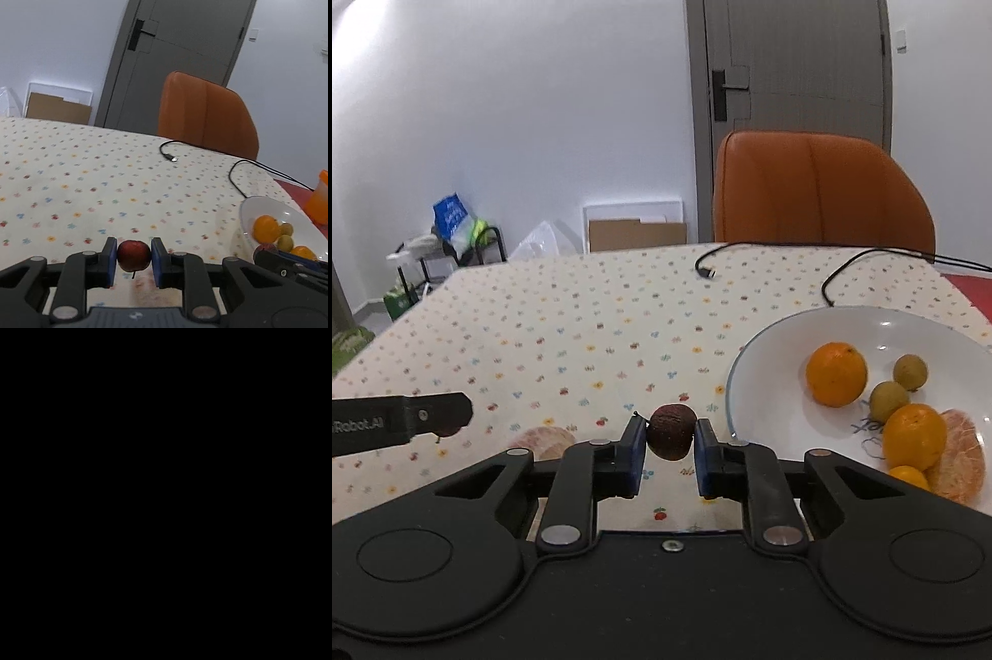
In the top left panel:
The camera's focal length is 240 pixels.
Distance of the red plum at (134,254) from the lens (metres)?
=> I'd estimate 0.123 metres.
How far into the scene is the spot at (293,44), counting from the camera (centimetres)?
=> I'd say 112.0 centimetres.
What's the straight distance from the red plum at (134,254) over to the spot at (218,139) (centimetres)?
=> Around 70.1 centimetres, point to point.
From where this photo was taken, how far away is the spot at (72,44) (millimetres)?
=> 1338 millimetres or so.
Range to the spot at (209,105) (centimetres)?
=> Looks like 74.6 centimetres.
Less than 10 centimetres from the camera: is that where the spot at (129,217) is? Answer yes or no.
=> No.
